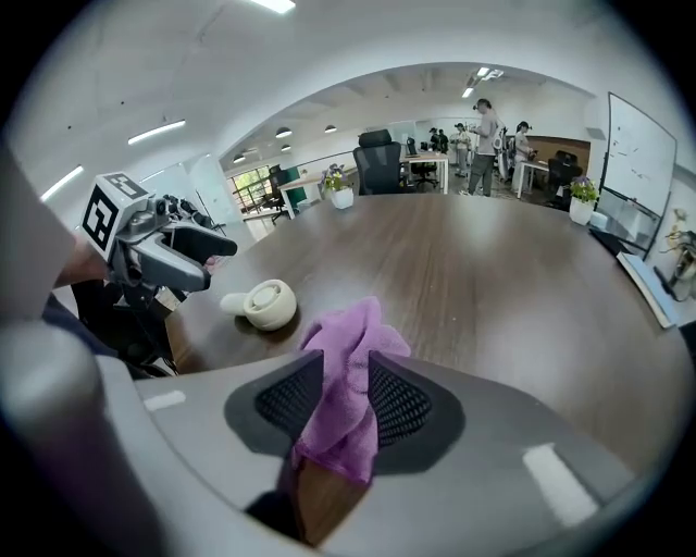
Question: Seen from the camera, which is farther off, the point at (358,225) or the cloth at (346,366)?
Answer: the point at (358,225)

Question: Estimate depth: the point at (394,190). Round it.
Answer: ~165 centimeters

Question: How far would I have to move to get from the fan at (268,305) to the cloth at (346,366) in a straight line? Round it.
Answer: ~13 centimeters

Question: What's the depth to the fan at (268,305)? Round it.
Answer: ~21 centimeters

